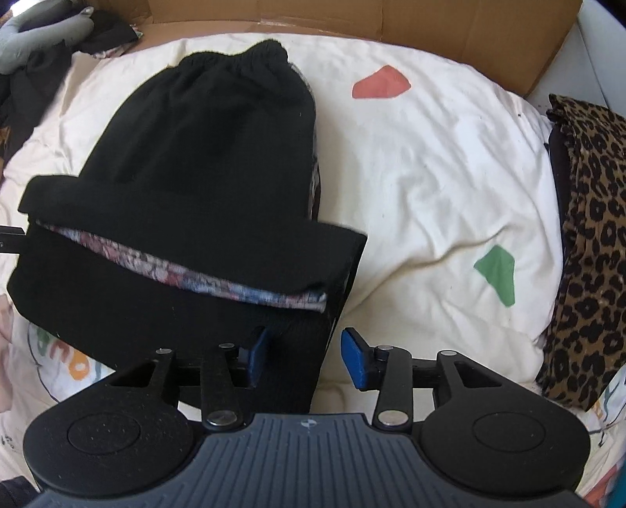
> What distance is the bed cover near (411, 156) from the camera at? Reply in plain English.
Around 24.2 cm.
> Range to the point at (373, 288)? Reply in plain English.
20.9 cm or so.
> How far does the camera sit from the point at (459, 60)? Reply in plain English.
Approximately 26.9 cm.
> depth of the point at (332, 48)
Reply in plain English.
Approximately 29.4 cm.
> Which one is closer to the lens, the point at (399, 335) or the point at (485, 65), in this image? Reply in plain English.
I'd say the point at (399, 335).
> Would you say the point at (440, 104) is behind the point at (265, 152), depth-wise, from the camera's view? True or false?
true
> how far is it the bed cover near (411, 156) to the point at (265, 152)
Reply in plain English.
Approximately 13.2 cm.
